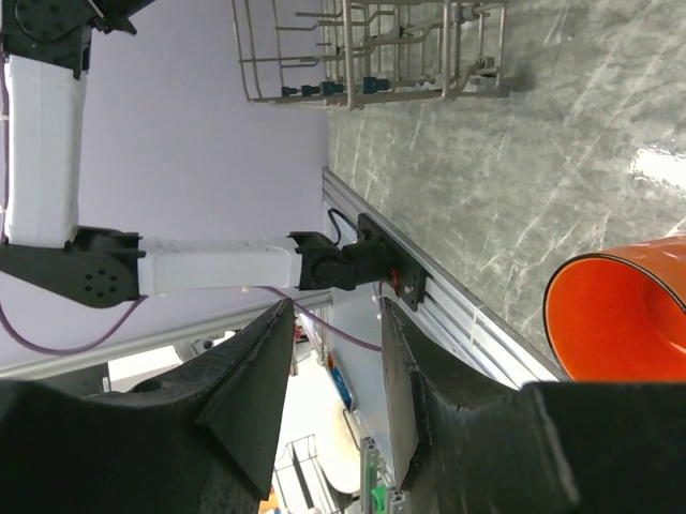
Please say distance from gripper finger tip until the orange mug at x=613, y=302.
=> Estimated at 19.7 cm.
